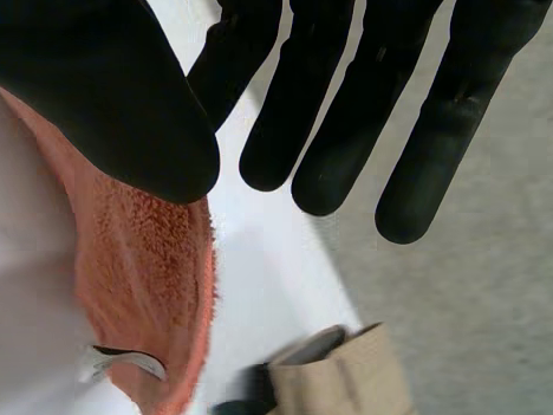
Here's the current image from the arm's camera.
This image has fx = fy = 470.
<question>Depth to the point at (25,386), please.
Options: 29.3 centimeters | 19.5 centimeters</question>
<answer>29.3 centimeters</answer>
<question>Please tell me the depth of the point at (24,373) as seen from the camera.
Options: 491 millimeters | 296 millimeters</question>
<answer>296 millimeters</answer>
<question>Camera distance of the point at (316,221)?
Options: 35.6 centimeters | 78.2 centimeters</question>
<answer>78.2 centimeters</answer>
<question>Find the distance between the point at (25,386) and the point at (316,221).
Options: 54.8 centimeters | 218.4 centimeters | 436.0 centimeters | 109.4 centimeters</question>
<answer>54.8 centimeters</answer>
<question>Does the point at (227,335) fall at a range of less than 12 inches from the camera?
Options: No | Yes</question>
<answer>No</answer>
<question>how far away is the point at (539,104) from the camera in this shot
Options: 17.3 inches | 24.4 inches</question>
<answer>24.4 inches</answer>
